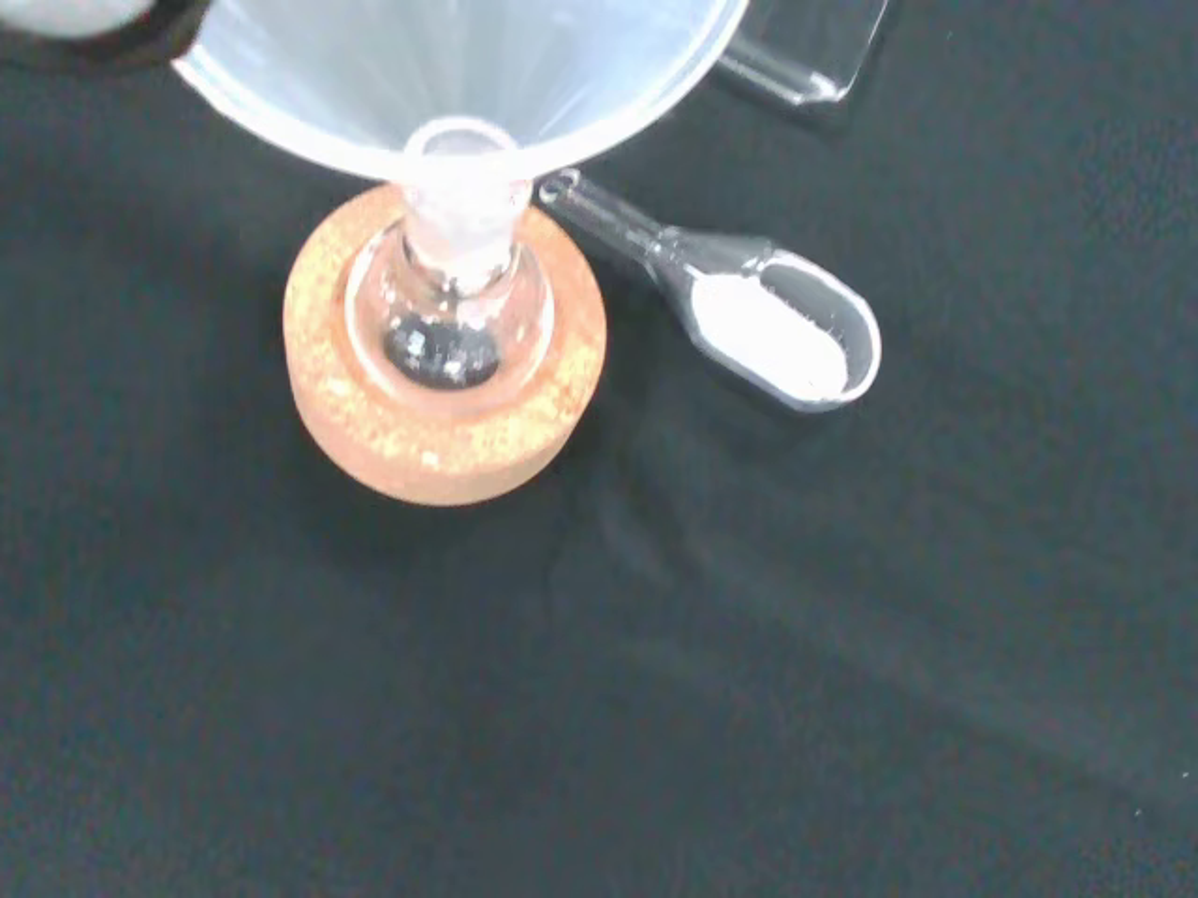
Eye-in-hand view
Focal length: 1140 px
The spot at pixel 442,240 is 3.3 inches above the table.
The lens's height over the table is 11.3 inches.
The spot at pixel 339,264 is 1.1 inches above the table.
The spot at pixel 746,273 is 0.6 inches above the table.
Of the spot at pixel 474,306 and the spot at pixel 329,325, the spot at pixel 474,306 is higher.
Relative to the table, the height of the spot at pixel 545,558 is 0.0 inches.
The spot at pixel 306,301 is 1.1 inches above the table.
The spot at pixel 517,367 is 1.3 inches above the table.
